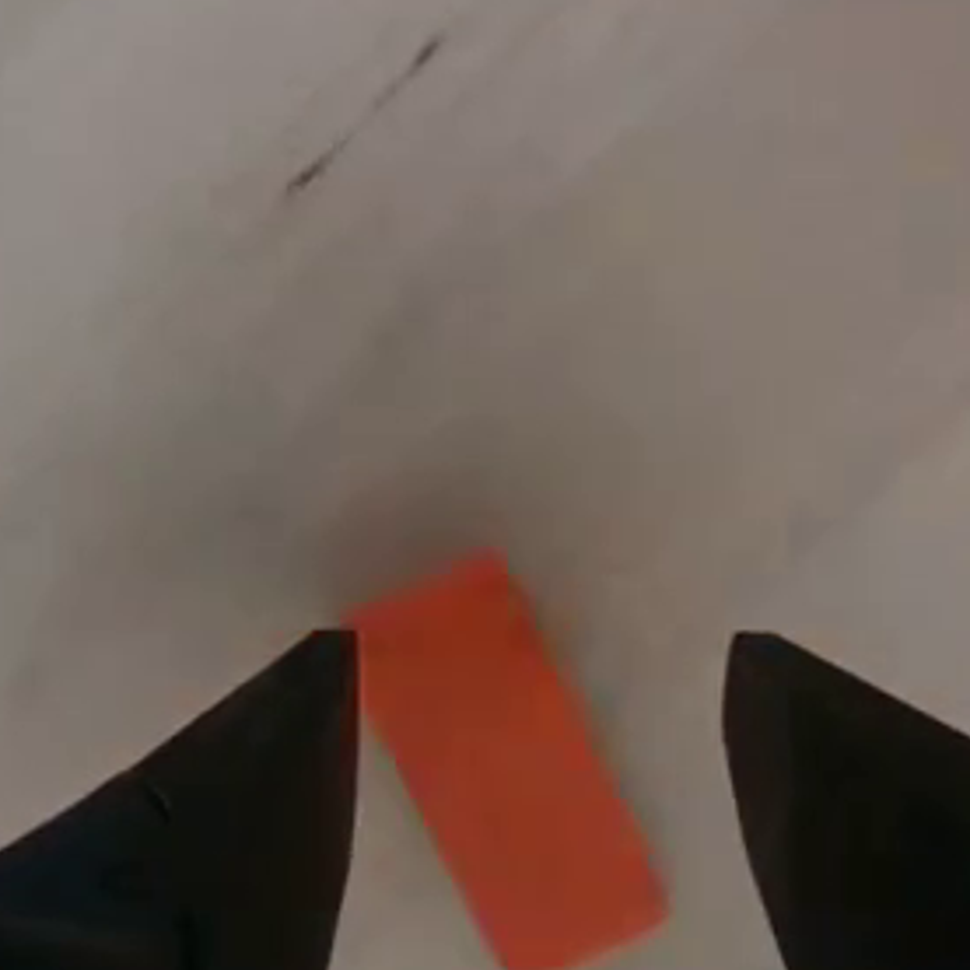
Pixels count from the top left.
- I'd like the real length of the orange eraser at pixel (470, 702), please. (Unit: cm) No need to be exact. Say it as you would aloud.
- Four centimetres
- How much jaw opening does the orange eraser at pixel (470, 702) require? (Unit: cm) No need to be exact. Say it as you would aloud.
- Two centimetres
